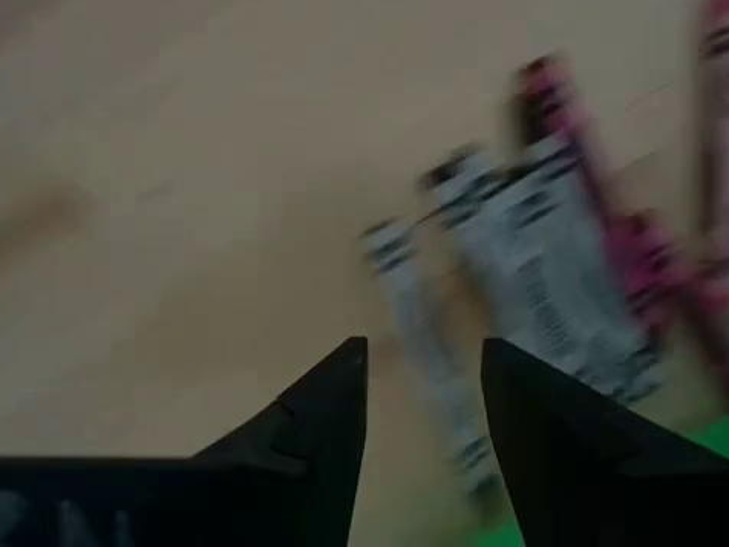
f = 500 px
Are my finger tips less than 0.08 metres off from the crayons located at (x=549, y=294)? True or false?
true

